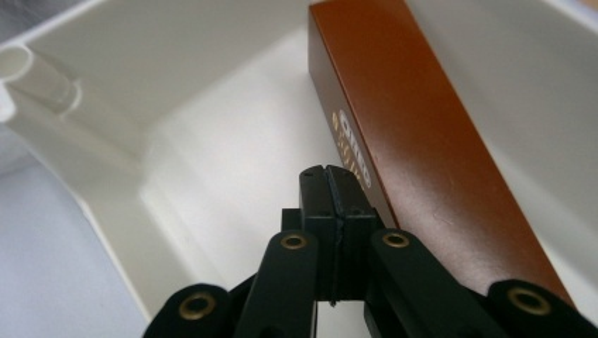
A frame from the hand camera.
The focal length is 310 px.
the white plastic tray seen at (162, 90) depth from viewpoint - 0.181 m
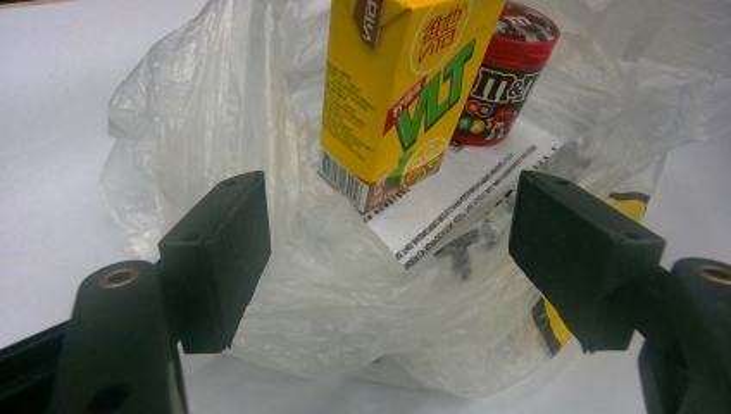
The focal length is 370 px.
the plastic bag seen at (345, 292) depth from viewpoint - 0.119 m
